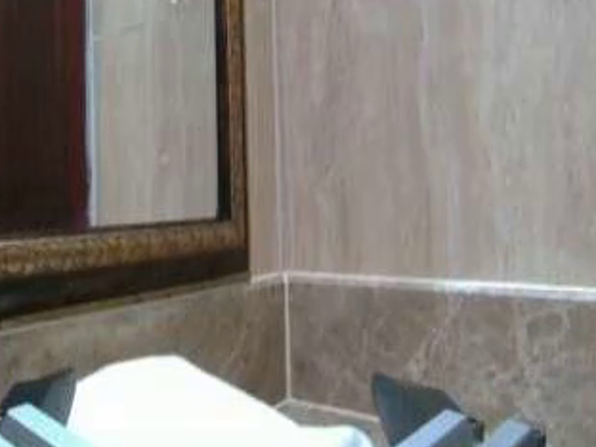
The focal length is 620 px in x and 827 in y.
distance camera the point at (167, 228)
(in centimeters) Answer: Maybe 59 centimeters.
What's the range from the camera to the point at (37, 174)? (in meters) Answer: That's 1.16 meters.
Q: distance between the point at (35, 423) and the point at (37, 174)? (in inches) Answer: About 44 inches.
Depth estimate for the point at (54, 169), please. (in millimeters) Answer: Depth: 1108 millimeters.
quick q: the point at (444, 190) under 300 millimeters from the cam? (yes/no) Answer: no
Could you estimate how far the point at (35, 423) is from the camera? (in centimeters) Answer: Depth: 13 centimeters.
